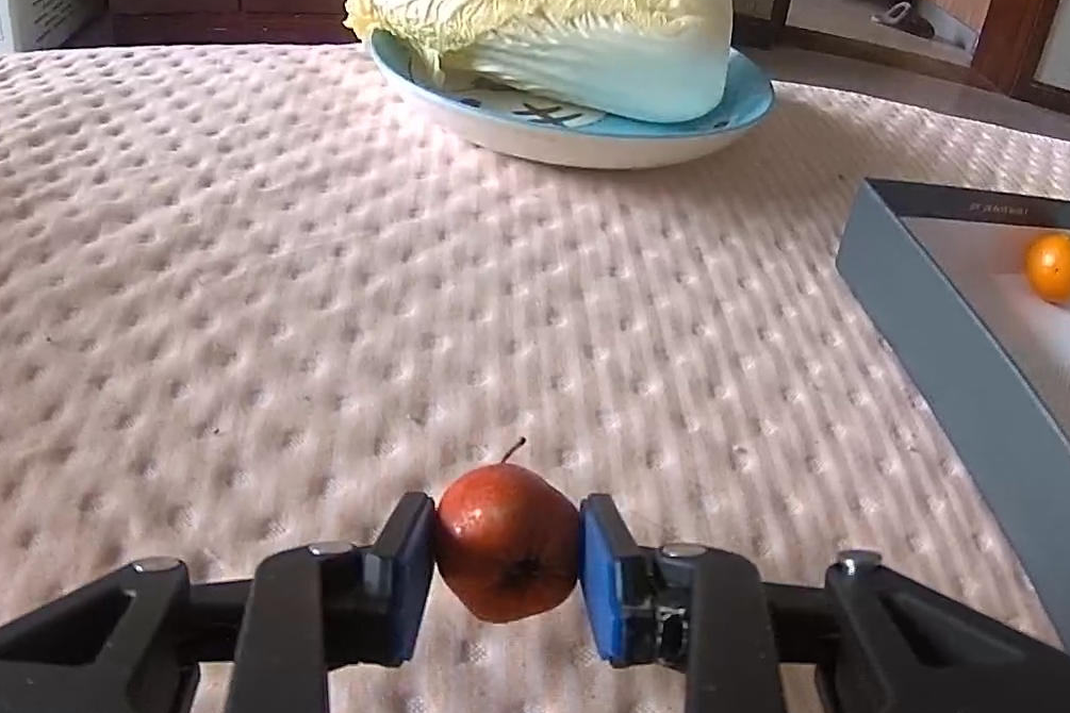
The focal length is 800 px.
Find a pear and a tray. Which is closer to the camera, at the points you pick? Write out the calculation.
Pear: at (506, 545), depth ≈ 13.7 cm
Tray: at (990, 362), depth ≈ 21.1 cm
Depths: 13.7 < 21.1
Closer to the camera: pear
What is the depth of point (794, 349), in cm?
26.5
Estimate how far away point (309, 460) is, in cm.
20.6
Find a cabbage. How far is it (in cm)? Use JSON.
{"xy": [554, 21], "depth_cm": 34.4}
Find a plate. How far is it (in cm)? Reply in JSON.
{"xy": [575, 138], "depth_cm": 31.2}
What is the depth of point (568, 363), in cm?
24.7
